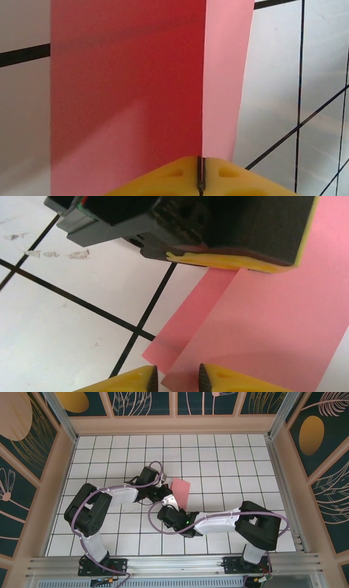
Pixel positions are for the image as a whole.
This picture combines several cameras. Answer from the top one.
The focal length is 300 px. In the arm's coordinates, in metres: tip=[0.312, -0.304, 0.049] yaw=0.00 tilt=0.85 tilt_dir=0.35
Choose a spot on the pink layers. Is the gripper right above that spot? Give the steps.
Pink layers: at (130, 31)
Going straight down, the gripper lands at: (130, 136)
Gap right in the picture ≈ 0.001 m
Gap up in the picture ≈ 0.042 m
Picture right, in the arm's axes = (cos(yaw), sin(yaw)) = (cos(0.00), sin(0.00)) = (1.000, 0.000)
Picture up, in the arm's axes = (-sin(yaw), cos(yaw)) = (0.000, 1.000)
Move = gap right × picture right + gap up × picture up = 0.001 × (1.000, 0.000) + 0.042 × (0.000, 1.000) = (0.001, 0.042) m
Goal = tip + move = (0.312, -0.304) + (0.001, 0.042) = (0.313, -0.262) m
Length of the move = √(0.001² + 0.042²) = 0.042 m
Lined up (within 0.02 m)? 0.042 ≥ 0.02, so no
